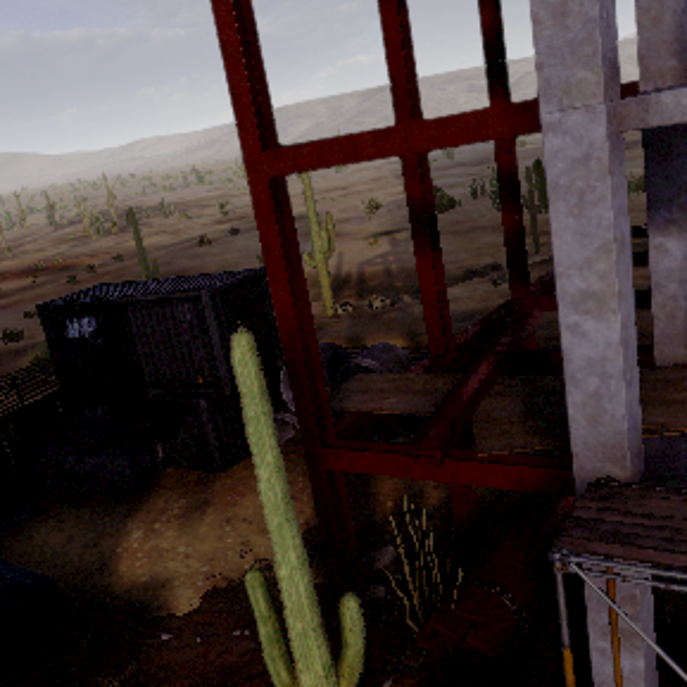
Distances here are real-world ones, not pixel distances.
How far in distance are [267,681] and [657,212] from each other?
9.28 metres

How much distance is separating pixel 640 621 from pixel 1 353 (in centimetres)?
5428

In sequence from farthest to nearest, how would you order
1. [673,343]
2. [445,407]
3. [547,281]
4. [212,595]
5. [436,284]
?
[547,281] > [212,595] > [436,284] > [673,343] > [445,407]

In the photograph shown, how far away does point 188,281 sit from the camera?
785 inches

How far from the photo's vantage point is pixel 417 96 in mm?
12879

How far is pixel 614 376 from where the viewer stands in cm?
785

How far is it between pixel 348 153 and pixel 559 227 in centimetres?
261

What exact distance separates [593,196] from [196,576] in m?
11.3

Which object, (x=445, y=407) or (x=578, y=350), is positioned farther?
(x=445, y=407)

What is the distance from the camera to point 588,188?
24.4 ft

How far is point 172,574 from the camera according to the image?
604 inches

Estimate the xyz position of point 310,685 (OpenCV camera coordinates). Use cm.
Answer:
(-37, 381, 821)

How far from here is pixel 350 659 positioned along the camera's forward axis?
868 cm

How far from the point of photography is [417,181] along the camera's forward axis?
42.5ft

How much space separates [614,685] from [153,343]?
13.7m

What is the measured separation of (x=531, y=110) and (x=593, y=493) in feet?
12.8

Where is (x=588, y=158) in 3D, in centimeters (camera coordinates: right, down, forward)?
(231, -173, 736)

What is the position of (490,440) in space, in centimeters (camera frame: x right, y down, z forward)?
(187, 126, 966)

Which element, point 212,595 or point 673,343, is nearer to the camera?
point 673,343

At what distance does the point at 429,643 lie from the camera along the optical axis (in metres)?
11.4

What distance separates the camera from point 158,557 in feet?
52.1

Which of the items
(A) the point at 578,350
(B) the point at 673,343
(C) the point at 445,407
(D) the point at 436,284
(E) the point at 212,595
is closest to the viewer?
(A) the point at 578,350

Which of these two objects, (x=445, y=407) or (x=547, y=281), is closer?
(x=445, y=407)
